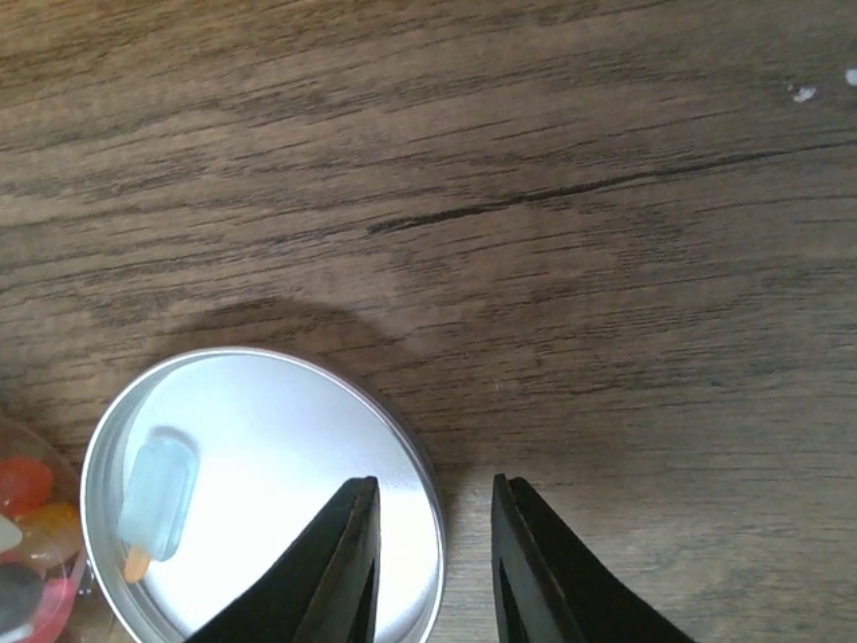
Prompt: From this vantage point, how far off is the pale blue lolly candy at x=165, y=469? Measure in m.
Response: 0.124 metres.

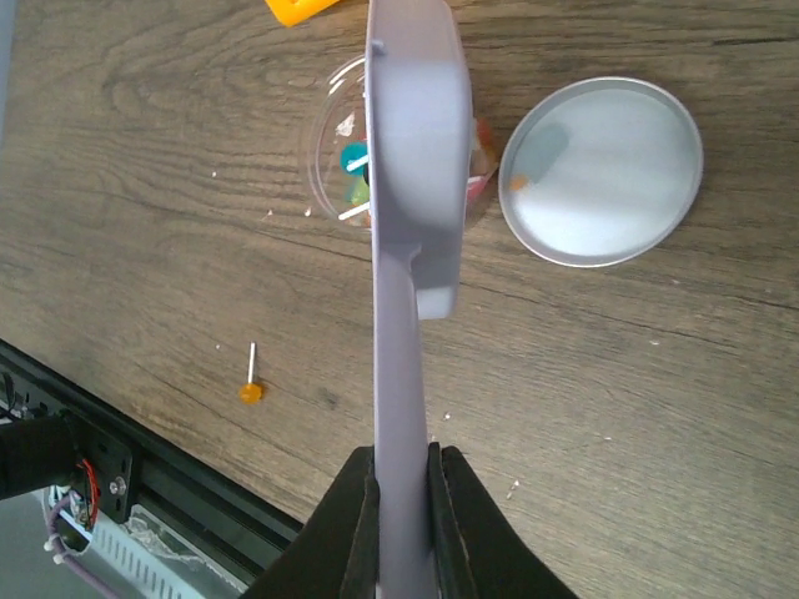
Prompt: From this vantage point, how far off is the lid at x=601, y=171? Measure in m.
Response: 0.224 metres.

